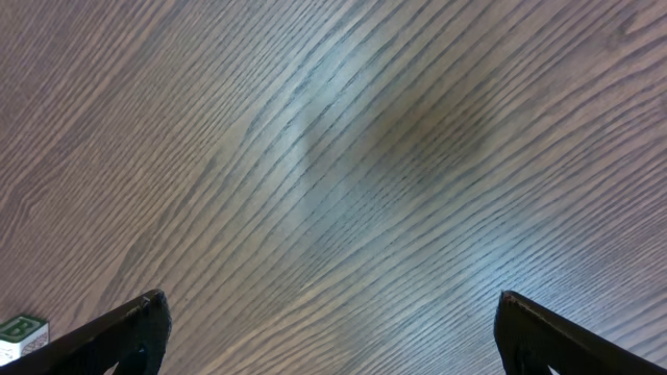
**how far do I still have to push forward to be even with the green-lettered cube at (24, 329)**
14.8 centimeters.

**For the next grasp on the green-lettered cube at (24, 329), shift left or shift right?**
Left.

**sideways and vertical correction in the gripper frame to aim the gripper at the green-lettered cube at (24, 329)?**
27.7 centimeters left, then 17.2 centimeters down.

